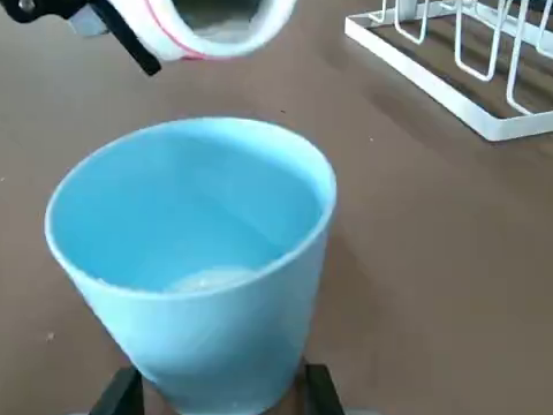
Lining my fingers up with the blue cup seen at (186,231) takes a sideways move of 1.5 centimetres left.
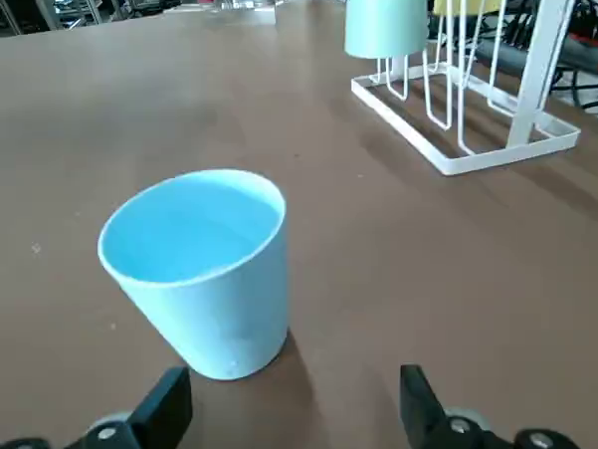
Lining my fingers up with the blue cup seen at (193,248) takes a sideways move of 5.7 centimetres left.
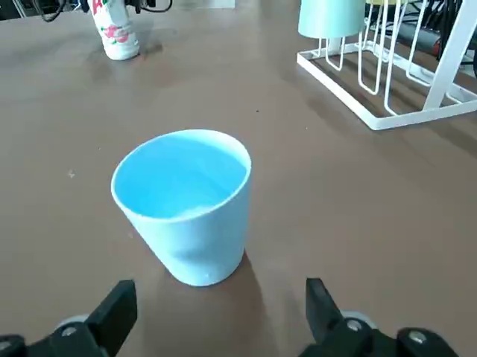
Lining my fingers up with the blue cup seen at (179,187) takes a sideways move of 3.3 centimetres left.
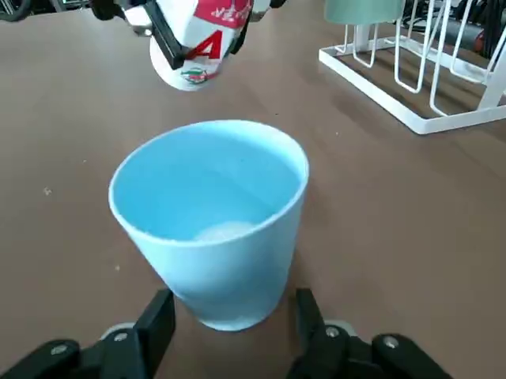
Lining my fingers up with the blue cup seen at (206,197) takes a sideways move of 1.6 centimetres left.
